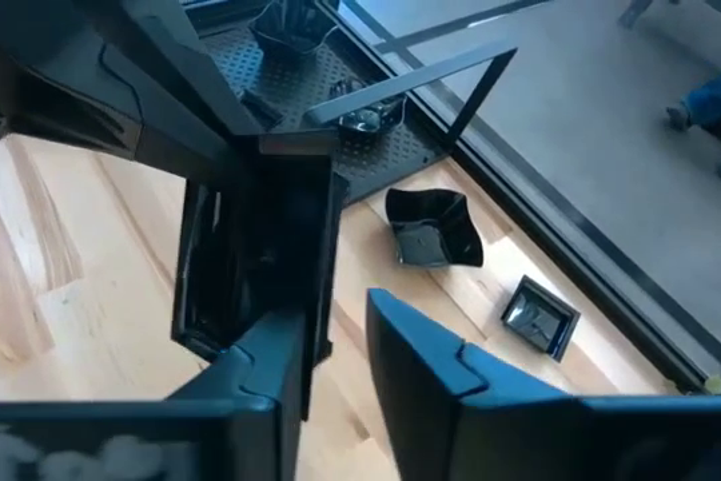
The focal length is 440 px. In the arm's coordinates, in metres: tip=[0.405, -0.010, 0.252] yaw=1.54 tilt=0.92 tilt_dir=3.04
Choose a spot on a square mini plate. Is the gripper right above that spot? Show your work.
Square mini plate: at (538, 315)
Going straight down, the gripper lands at: (287, 443)
Offset right in the image: about 0.238 m
Offset up in the image: about 0.112 m
Image right, in the arm's axes = (cos(yaw), sin(yaw)) = (cos(1.54), sin(1.54)) = (0.031, 1.000)
Image up, in the arm's axes = (-sin(yaw), cos(yaw)) = (-1.000, 0.031)
Move = offset right * image right + offset up * image up = 0.238 * (0.031, 1.000) + 0.112 * (-1.000, 0.031) = (-0.105, 0.241) m
Goal = tip + move = (0.405, -0.010) + (-0.105, 0.241) = (0.300, 0.231) m
Distance to move = sqrt((-0.105)^2 + 0.241^2) = 0.263 m
Lined up (within 0.02 m)? 0.263 >= 0.02, so no
